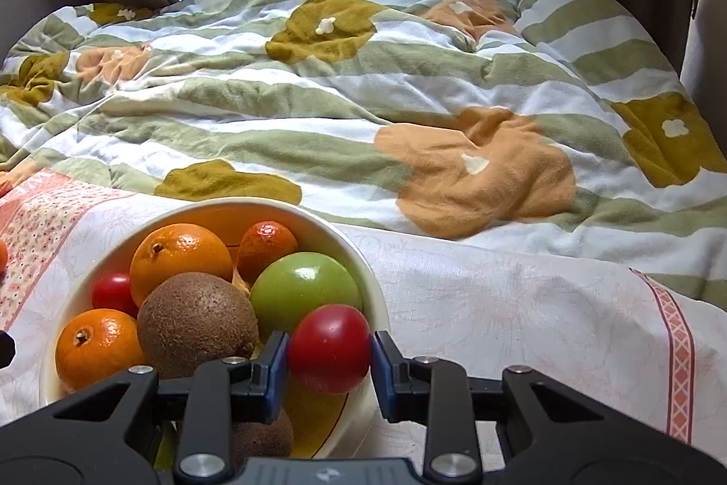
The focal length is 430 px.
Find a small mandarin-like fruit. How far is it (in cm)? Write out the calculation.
Position in the image: (267, 249)
Edge pixels: (236, 267), (287, 228)
Apparent size = √((287 − 236)² + (267 − 228)²) = 64 px
Actual size ≈ 3.6 cm
Depth = focal length × actual size ÷ apparent size = 430 × 3.6 ÷ 64 = 24.2 cm
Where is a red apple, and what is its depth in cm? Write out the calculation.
Position in the image: (329, 355)
Edge pixels: (329, 305), (329, 393)
Apparent size = 393 − 305 = 88 px
Actual size ≈ 2.9 cm
Depth = focal length × actual size ÷ apparent size = 430 × 2.9 ÷ 88 = 14.2 cm
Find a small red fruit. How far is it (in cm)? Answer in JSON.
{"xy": [114, 292], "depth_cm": 23.9}
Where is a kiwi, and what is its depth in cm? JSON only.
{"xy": [197, 326], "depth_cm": 16.7}
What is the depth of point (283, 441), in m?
0.168
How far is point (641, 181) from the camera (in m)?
0.479
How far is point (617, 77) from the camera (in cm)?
64.3
